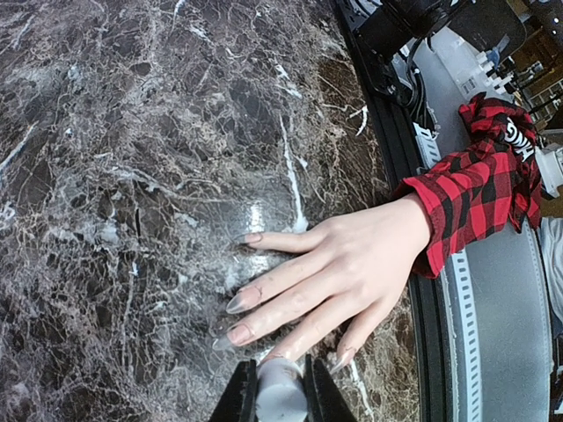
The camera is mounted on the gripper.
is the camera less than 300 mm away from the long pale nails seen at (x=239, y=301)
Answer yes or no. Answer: yes
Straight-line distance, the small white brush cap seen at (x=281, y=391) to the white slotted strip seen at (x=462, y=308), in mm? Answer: Around 296 mm, point to point.
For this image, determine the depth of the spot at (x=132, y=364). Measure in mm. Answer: I'd estimate 141 mm.
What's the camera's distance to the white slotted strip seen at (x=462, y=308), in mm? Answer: About 284 mm from the camera.
